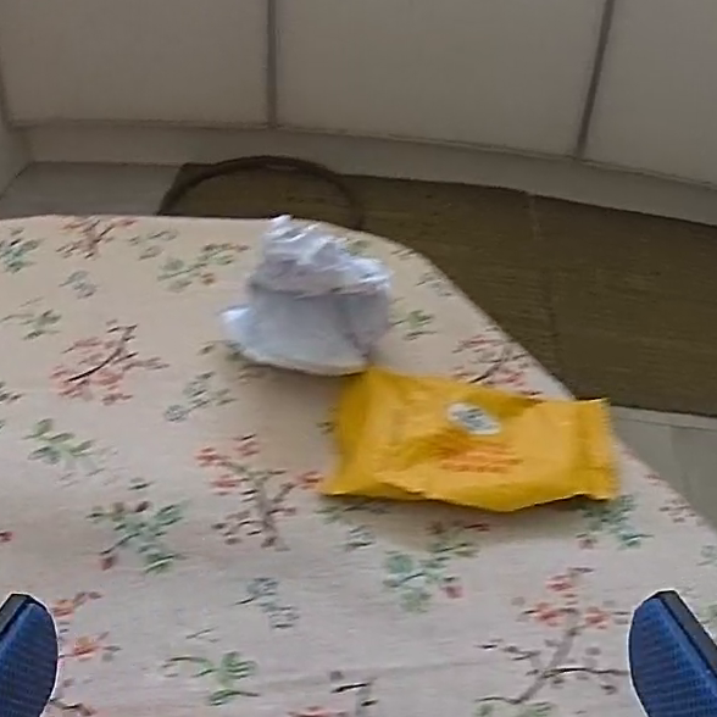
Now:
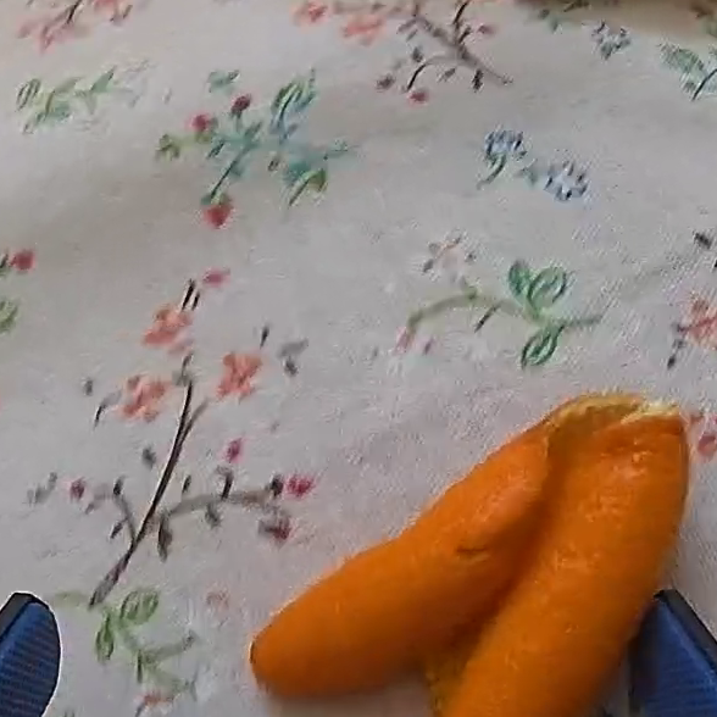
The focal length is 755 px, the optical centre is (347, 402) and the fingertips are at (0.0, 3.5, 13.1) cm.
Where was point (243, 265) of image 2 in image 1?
[109, 596]
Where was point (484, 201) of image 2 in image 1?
[235, 613]
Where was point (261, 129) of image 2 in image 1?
[145, 527]
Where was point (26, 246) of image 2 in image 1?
[9, 530]
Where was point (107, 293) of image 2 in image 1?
[40, 578]
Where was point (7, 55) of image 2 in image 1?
[41, 387]
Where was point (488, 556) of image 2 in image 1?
out of view
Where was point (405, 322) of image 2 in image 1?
[167, 659]
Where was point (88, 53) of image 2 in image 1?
[84, 417]
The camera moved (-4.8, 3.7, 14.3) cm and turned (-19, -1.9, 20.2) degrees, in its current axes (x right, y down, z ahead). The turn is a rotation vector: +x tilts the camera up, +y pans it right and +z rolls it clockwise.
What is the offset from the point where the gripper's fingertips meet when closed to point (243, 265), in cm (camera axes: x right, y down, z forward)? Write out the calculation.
Same point in image 1: (109, 596)
Lens distortion: too large to triangulate
Estimated depth ≈ 15.1 cm
Right of the camera = (x - centre x) × depth / focal length = (243 - 347) × 15.1 / 755 = -2.1 cm
Down from the camera = (y - centre y) × depth / focal length = (265 - 402) × 15.1 / 755 = -2.7 cm
Offset = (right, down, depth) - fingertips = (-2.1, -2.7, 15.1) - (0.0, 3.5, 13.1) = (-2.1, -6.2, 2.0) cm
Between the fingers? no
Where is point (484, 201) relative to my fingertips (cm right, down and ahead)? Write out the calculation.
Same point in image 1: (235, 613)
Lens distortion: small
Without the rotation = (235, 613) rotated by (19, 1.9, -20.2) degrees = (298, 382)
Disparity in x = 298 - 484 = -186 px
Pixels from centre = 298 - 347 = -49 px
Depth = (focal length × move right - pixels from centre × move ahead) / disparity = (755 × (-4.8) - (-49) × 14.3) / (-186) = (-3624 - (-700.7)) / (-186) = -2923.3 / (-186) = 15.7 cm
Right of the camera ≈ 3.0 cm
Down from the camera ≈ -4.3 cm
Offset = (right, down, depth) - fingertips = (3.0, -4.3, 15.7) - (0.0, 3.5, 13.1) = (3.0, -7.8, 2.6) cm
Between the fingers? no
